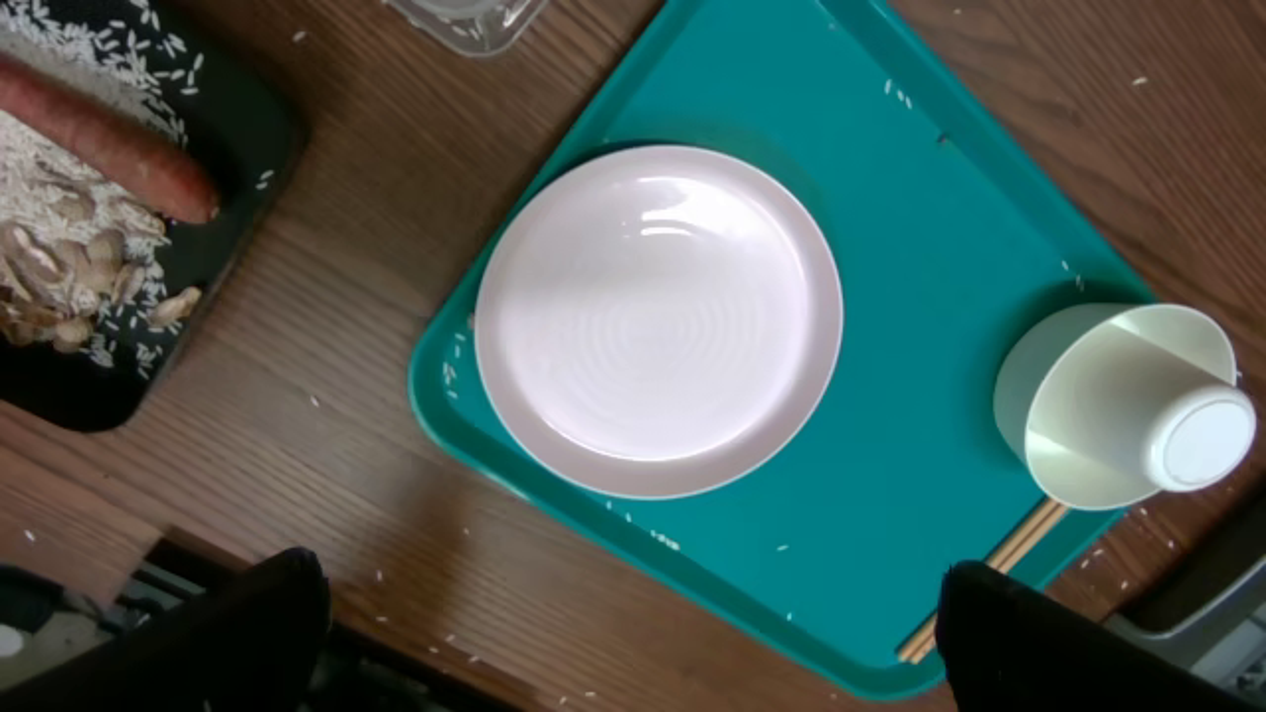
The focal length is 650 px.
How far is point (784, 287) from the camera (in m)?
0.339
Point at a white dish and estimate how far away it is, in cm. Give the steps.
Location: (661, 305)
Endpoints: (477, 322), (841, 322)
Size in pixels = 841 - 477 = 364 px
Physical size ~ 19.0 cm
Distance from the camera = focal length * physical size / size in pixels = 650 * 19.0 / 364 = 33.9 cm
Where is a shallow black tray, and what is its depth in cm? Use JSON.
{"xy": [244, 127], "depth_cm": 28.3}
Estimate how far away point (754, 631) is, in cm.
40.7
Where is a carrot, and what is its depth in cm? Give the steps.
Location: (133, 157)
Endpoints: (89, 162), (120, 114)
Size in pixels = sqrt((120 - 89)**2 + (162 - 114)**2) = 57 px
Physical size ~ 2.3 cm
Distance from the camera = focal length * physical size / size in pixels = 650 * 2.3 / 57 = 26.2 cm
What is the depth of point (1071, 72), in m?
0.324
